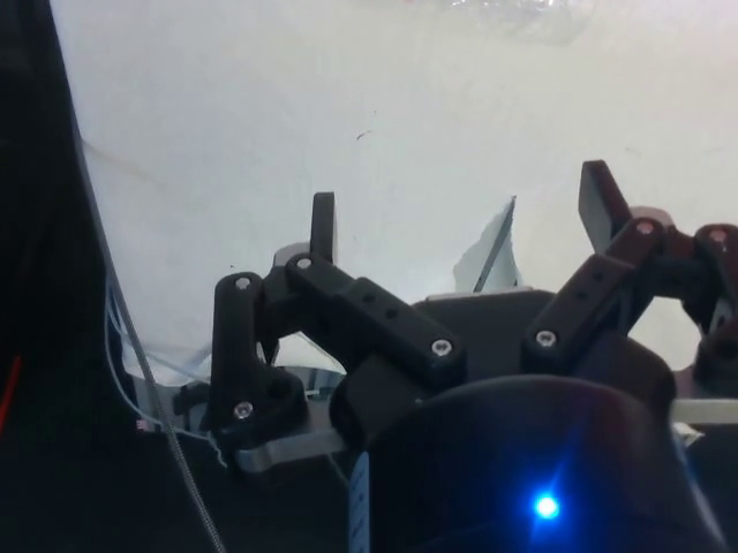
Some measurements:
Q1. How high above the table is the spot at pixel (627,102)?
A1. 0.0 cm

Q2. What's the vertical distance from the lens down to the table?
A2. 46.4 cm

